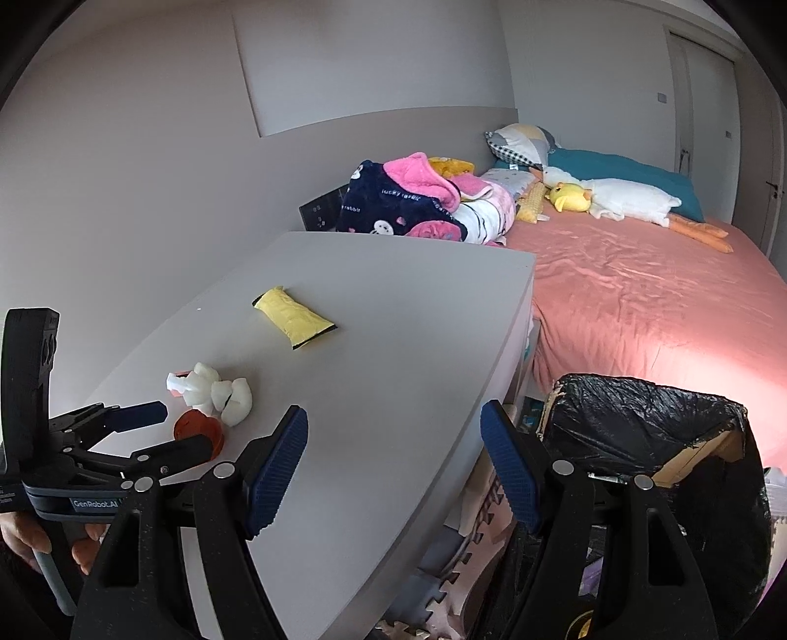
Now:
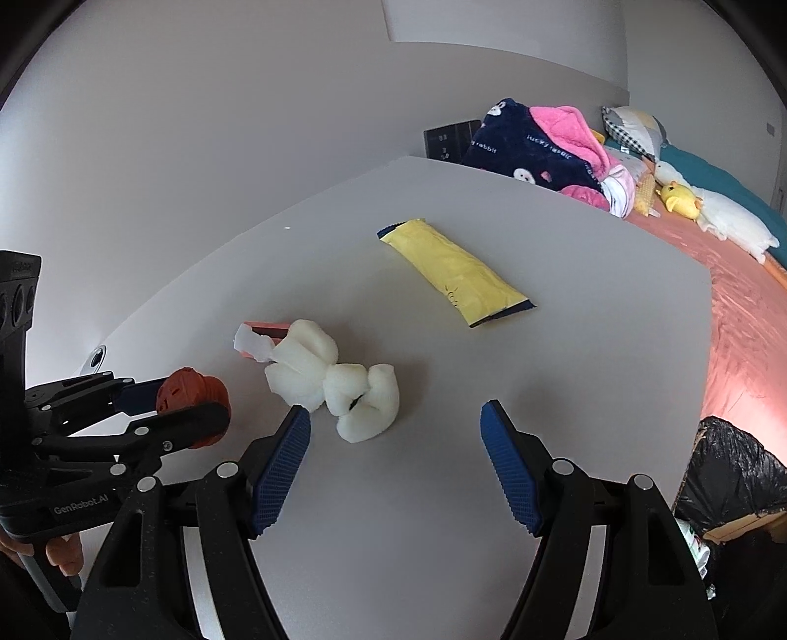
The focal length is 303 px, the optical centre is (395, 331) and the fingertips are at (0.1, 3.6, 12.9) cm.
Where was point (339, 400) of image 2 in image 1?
[219, 401]
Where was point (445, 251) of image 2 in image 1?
[284, 306]
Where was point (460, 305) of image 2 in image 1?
[290, 338]
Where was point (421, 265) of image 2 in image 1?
[274, 318]
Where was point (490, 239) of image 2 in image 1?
[326, 289]
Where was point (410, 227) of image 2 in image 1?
[268, 294]
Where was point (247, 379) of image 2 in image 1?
[177, 404]
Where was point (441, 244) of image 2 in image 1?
[283, 302]
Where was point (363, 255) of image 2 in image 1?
[246, 321]
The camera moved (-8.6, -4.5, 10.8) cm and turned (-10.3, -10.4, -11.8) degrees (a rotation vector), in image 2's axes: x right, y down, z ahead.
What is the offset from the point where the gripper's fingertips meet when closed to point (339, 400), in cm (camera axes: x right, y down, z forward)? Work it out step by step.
Same point in image 1: (219, 401)
Lens distortion: large, but it mostly cancels out here
Without the rotation = (219, 401) rotated by (10.3, 10.4, 11.8) degrees = (284, 314)
Disparity in y = 314 - 400 = -86 px
Pixels from centre = 314 - 331 = -17 px
Depth = (focal length * move down - pixels from centre * move ahead) / disparity = (303 * (-4.5) - (-17) * 10.8) / (-86) = (-1363.5 - (-183.6)) / (-86) = -1179.9 / (-86) = 13.7 cm
Right of the camera = (x - centre x) * depth / focal length = (339 - 395) * 13.7 / 303 = -2.5 cm
Down from the camera = (y - centre y) * depth / focal length = (400 - 331) * 13.7 / 303 = 3.1 cm
From the fingertips = (right, down, depth) - fingertips = (-2.5, 3.1, 13.7) - (0.1, 3.6, 12.9) = (-2.6, -0.5, 0.8) cm
Between the fingers? maybe
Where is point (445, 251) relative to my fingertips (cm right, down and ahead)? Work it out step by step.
Same point in image 1: (284, 306)
Lens distortion: too large to triangulate
Depth by eye ~ 20.9 cm
Right of the camera ~ 3.6 cm
Down from the camera ~ -5.7 cm
From the fingertips = (right, down, depth) - fingertips = (3.6, -5.7, 20.9) - (0.1, 3.6, 12.9) = (3.5, -9.3, 8.0) cm
Between the fingers? no
